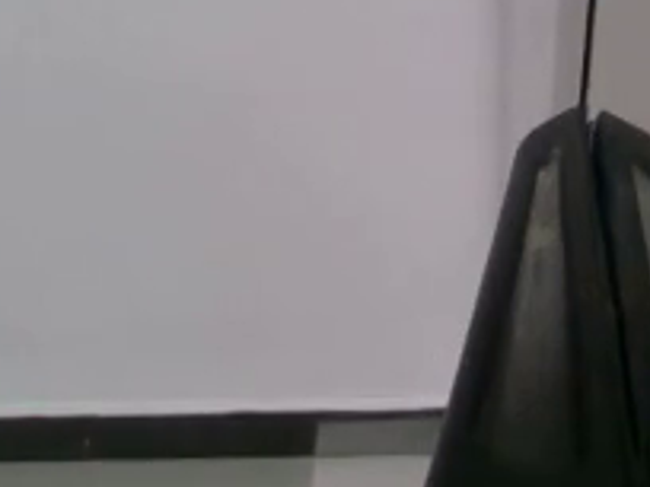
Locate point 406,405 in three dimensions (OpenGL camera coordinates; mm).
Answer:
(69, -135, -873)

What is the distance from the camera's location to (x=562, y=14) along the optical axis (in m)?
0.28

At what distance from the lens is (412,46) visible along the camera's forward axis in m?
0.61

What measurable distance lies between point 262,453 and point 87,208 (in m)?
0.30

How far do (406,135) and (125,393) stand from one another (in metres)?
0.36

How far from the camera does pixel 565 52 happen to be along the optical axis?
0.936 feet

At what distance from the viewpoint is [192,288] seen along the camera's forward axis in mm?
782

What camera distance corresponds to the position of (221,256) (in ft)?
2.47

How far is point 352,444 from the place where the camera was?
91.4 cm

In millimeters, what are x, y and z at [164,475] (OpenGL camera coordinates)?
(-133, -198, -933)

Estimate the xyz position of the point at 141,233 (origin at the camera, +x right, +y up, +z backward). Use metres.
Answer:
(-0.122, 0.007, -0.743)

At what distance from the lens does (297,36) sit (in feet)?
2.00

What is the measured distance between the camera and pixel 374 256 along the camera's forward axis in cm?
74.2

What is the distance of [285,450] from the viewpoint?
0.92 meters
